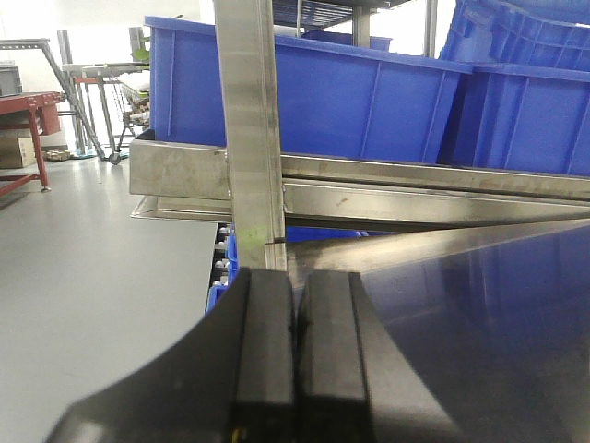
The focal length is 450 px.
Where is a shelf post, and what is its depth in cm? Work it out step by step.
Pixel: (250, 129)
Edges: (226, 136), (279, 133)
Span in the image = √((279 − 226)² + (136 − 133)²) = 53 px
Actual span ≈ 6.1 cm
Depth = focal length × actual span ÷ span in the image = 450 × 6.1 ÷ 53 = 51.8 cm
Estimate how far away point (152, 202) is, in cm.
61.1
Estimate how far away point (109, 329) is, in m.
1.64
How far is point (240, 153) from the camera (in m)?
0.53
